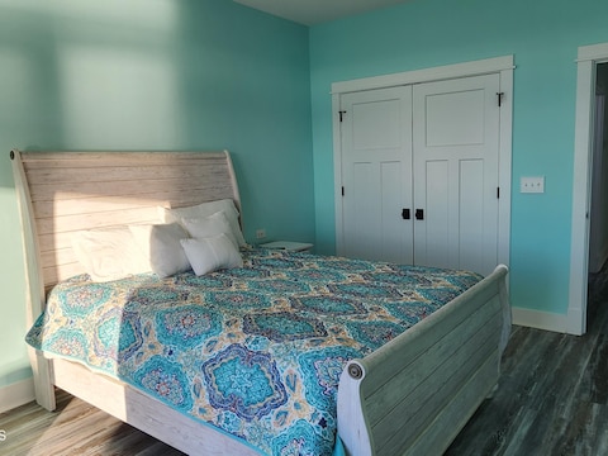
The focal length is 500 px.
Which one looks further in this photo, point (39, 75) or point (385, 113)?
point (385, 113)

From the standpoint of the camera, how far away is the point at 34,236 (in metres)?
2.84

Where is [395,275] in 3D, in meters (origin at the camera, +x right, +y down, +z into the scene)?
(0.54, 0.28, 2.88)

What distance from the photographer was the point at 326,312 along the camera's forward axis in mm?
2250

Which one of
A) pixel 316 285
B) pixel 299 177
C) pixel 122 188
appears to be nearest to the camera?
pixel 316 285

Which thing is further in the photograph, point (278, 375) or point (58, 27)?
point (58, 27)

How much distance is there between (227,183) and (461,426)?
254cm

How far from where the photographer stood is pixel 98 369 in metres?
2.51

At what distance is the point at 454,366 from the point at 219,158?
2.51 meters

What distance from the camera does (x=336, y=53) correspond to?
15.6 feet

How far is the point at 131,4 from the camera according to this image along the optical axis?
3.41 meters

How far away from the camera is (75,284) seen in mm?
2917

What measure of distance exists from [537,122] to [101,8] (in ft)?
10.5

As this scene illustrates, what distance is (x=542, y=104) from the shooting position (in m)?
3.70

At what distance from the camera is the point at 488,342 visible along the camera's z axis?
2.63m

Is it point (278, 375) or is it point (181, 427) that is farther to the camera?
point (181, 427)

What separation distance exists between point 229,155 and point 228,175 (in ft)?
0.66

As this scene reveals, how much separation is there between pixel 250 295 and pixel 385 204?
2407 millimetres

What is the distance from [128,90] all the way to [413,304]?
241 cm

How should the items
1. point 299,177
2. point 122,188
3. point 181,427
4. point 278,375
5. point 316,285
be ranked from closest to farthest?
1. point 278,375
2. point 181,427
3. point 316,285
4. point 122,188
5. point 299,177

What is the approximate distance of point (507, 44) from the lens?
12.5ft

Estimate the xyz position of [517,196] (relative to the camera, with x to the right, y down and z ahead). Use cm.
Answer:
(170, -25, 390)

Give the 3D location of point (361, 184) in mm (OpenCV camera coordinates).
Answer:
(559, -423, 4782)
